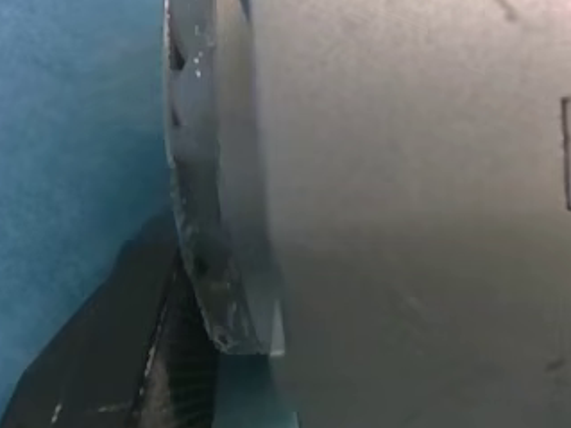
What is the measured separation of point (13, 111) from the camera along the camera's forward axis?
0.104 m

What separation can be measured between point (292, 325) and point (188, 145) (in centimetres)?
2.0

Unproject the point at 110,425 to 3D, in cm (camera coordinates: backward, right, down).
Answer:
(-6.4, -1.5, 1.9)

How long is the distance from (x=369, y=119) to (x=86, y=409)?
0.037 m

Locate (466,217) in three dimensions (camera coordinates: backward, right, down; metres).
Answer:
(-0.059, 0.015, 0.000)

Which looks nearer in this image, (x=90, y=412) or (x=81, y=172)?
(x=90, y=412)

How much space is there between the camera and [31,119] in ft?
0.348

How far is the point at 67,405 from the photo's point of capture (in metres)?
0.067

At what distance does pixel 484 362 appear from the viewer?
6.4 centimetres

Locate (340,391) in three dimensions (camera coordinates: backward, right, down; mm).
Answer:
(-67, 5, 17)

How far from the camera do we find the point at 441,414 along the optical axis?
0.224 feet

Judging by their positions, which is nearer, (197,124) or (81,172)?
(197,124)

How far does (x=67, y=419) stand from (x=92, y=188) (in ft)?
0.161

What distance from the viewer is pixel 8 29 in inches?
4.39

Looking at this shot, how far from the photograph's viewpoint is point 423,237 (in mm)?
59

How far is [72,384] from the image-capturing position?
6.9cm

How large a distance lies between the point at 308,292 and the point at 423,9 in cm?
2.6

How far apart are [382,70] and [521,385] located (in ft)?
0.106

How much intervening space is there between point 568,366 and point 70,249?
0.217 feet

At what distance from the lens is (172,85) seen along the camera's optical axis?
0.070 meters
